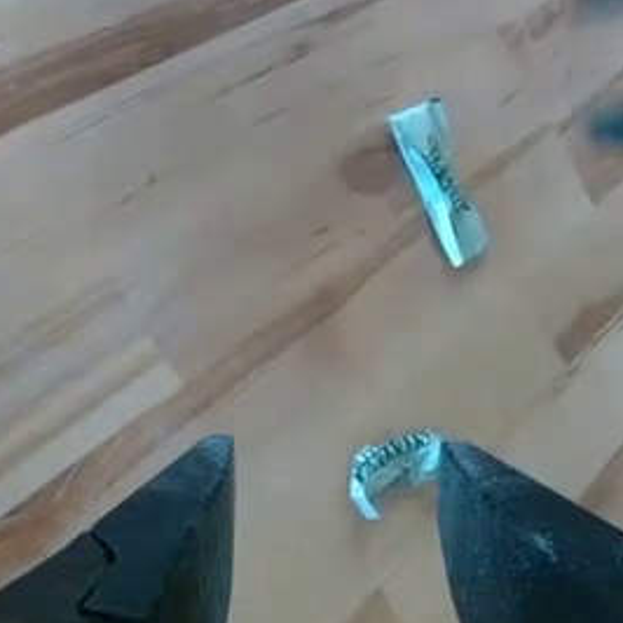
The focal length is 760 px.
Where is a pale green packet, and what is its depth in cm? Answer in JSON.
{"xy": [420, 122], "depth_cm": 28.8}
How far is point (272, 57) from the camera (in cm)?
26.3
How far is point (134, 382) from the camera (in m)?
0.223
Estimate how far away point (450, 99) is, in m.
0.302
